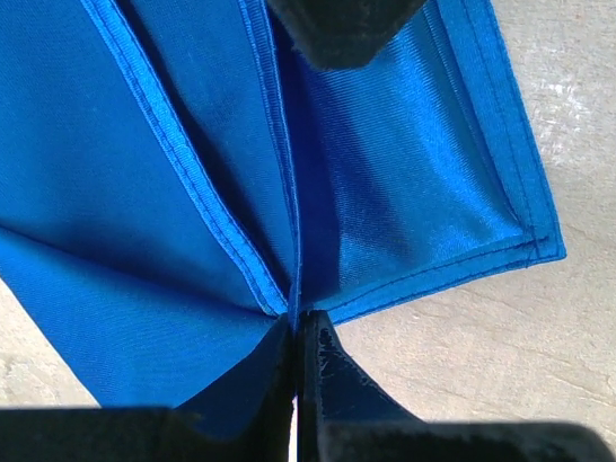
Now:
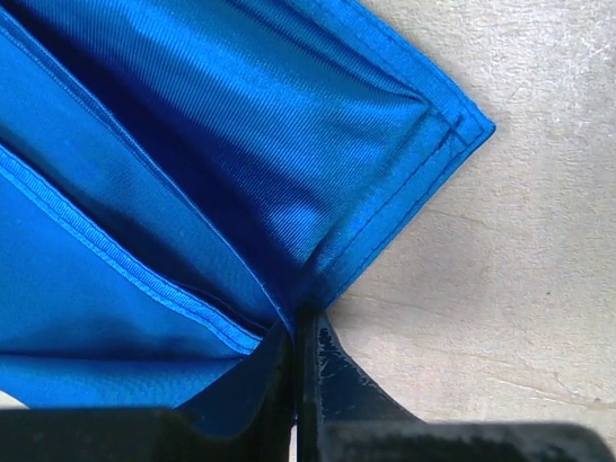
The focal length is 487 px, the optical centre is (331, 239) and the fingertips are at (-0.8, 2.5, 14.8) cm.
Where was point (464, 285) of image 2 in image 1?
[551, 287]
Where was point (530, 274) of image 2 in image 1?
[611, 283]
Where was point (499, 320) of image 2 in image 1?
[572, 322]
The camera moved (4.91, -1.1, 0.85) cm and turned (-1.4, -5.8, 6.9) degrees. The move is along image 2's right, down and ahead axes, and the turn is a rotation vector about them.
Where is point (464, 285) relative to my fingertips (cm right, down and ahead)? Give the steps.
Match in image 1: (551, 287)
Lens distortion: small
Without the rotation = (551, 287) rotated by (1.4, 5.8, -6.9) degrees = (617, 246)
Parallax in x = 617 - 464 = 153 px
Pixels from centre = 617 - 331 = 286 px
Depth = (focal length * move right - pixels from centre * move ahead) / parallax = (487 * 4.91 - 286 * 0.85) / 153 = (2391.17 - 243.1) / 153 = 2148.07 / 153 = 14.0 cm
Right of the camera = (x - centre x) * depth / focal length = (464 - 331) * 14.0 / 487 = 3.8 cm
Down from the camera = (y - centre y) * depth / focal length = (285 - 239) * 14.0 / 487 = 1.3 cm
Offset = (right, down, depth) - fingertips = (3.8, 1.3, 14.0) - (-0.8, 2.5, 14.8) = (4.6, -1.2, -0.8) cm
Would the fingertips close on that exact spot? maybe
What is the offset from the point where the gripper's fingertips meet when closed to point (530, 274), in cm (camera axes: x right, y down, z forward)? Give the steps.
Match in image 1: (611, 283)
Lens distortion: small
Without the rotation = (611, 283) rotated by (1.4, 5.8, -6.9) degrees = (683, 234)
Parallax in x = 683 - 530 = 153 px
Pixels from centre = 683 - 331 = 352 px
Depth = (focal length * move right - pixels from centre * move ahead) / parallax = (487 * 4.91 - 352 * 0.85) / 153 = (2391.17 - 299.2) / 153 = 2091.97 / 153 = 13.7 cm
Right of the camera = (x - centre x) * depth / focal length = (530 - 331) * 13.7 / 487 = 5.6 cm
Down from the camera = (y - centre y) * depth / focal length = (274 - 239) * 13.7 / 487 = 1.0 cm
Offset = (right, down, depth) - fingertips = (5.6, 1.0, 13.7) - (-0.8, 2.5, 14.8) = (6.4, -1.5, -1.1) cm
Would the fingertips close on that exact spot? no
